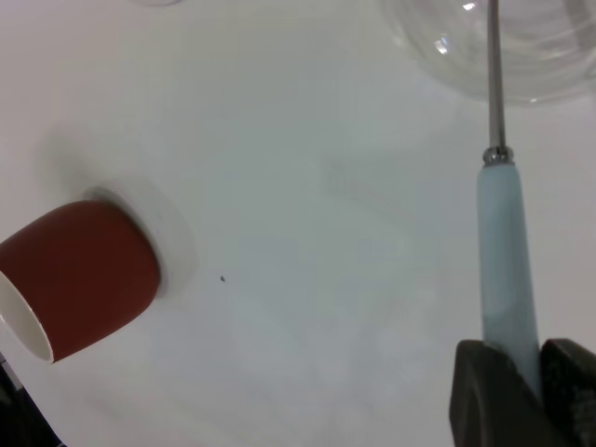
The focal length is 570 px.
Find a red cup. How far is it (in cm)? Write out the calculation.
Location: (79, 270)
Edge pixels: (38, 219), (107, 334)
Apparent span = sqrt((107 - 38)**2 + (334 - 219)**2) = 134 px
True span ~ 8.9 cm
Depth = focal length * true span / apparent span = 570 * 8.9 / 134 = 37.9 cm
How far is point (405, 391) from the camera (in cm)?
29.2
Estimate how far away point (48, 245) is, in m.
0.35
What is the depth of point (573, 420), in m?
0.11
